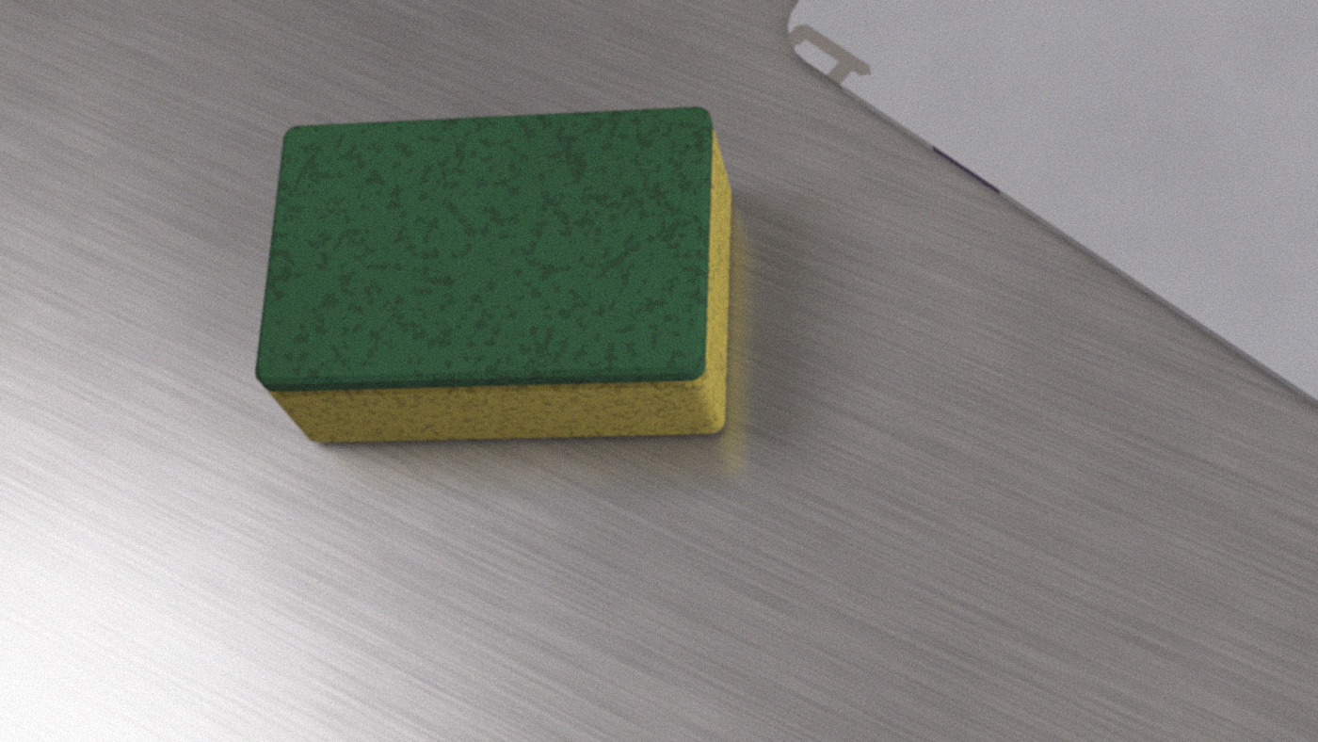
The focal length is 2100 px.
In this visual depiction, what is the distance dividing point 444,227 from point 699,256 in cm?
5.2

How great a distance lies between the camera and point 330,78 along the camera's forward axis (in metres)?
0.481

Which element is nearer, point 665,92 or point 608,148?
point 608,148

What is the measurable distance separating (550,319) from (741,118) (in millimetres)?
79

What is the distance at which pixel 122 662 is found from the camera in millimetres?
433

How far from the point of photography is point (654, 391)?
0.410 metres

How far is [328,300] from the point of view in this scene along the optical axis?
41.9 cm

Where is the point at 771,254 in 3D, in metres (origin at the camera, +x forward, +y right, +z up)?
(0.446, 0.024, 0.025)

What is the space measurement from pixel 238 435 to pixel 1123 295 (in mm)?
188

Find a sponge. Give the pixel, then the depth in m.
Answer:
(500, 277), 0.414 m

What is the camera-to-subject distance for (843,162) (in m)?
0.452

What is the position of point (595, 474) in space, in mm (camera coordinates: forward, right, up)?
(433, -13, -21)

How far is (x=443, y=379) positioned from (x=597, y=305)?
3.3 cm

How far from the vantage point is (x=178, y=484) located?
0.447 metres

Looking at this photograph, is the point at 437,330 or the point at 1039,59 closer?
the point at 437,330

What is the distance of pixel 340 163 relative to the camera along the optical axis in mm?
431

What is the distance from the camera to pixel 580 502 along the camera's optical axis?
1.414 feet
